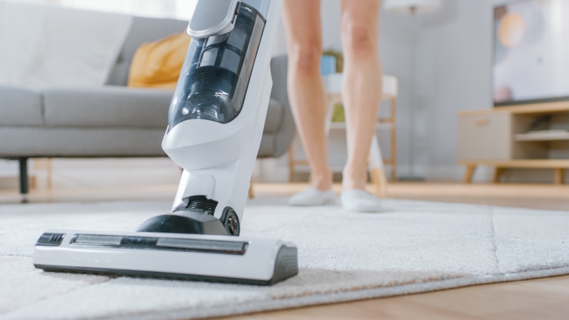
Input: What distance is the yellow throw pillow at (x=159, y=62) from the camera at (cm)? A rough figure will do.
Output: 371 cm
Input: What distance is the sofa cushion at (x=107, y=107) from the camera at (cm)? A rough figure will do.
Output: 306 cm
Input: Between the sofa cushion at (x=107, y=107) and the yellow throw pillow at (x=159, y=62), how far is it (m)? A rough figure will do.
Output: 0.69 m
